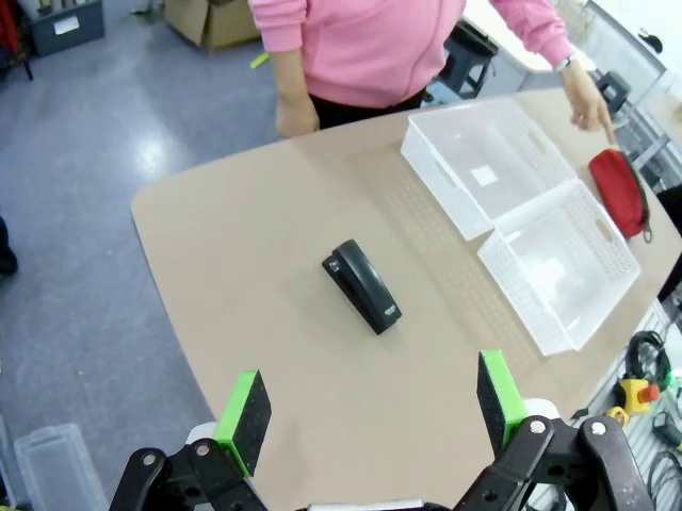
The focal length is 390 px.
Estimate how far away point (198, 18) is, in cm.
172.0
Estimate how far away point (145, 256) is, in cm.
45.0
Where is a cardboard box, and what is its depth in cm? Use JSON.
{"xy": [214, 26], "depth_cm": 178.1}
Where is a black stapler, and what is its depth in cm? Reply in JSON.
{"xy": [348, 266], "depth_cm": 45.1}
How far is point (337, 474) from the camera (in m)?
0.39
